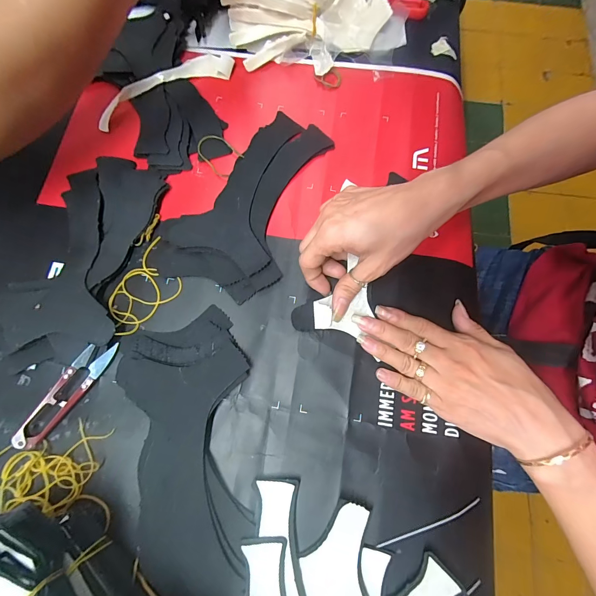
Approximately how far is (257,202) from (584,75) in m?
1.82

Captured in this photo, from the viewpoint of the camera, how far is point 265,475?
0.25 metres

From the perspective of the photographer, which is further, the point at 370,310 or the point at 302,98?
the point at 302,98

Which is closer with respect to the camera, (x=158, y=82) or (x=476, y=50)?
(x=158, y=82)

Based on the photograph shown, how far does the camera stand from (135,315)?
28.6 cm

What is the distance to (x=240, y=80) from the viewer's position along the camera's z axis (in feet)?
1.18

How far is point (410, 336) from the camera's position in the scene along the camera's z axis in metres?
0.27

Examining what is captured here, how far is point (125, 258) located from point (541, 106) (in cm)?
173.2

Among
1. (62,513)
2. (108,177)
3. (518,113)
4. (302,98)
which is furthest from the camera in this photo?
(518,113)

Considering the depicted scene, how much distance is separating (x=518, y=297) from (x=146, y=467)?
0.43 metres

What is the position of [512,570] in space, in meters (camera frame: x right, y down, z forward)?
(0.597, 0.756, 0.860)

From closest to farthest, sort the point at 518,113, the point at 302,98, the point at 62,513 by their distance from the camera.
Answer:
the point at 62,513 < the point at 302,98 < the point at 518,113

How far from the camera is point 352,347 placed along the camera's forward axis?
28.0 cm

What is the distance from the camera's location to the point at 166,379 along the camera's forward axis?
26.2 centimetres

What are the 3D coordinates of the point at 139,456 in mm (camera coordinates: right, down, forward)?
(-129, 129, 253)

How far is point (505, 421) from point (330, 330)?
0.15 m

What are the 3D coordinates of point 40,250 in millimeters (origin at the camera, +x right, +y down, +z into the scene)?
(-251, -47, 302)

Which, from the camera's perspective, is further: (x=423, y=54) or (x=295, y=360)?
(x=423, y=54)

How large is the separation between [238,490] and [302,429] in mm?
69

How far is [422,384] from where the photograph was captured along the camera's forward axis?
25.9 cm

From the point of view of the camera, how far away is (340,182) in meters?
0.33

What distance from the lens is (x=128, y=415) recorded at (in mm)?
261

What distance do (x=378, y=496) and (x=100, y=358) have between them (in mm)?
262
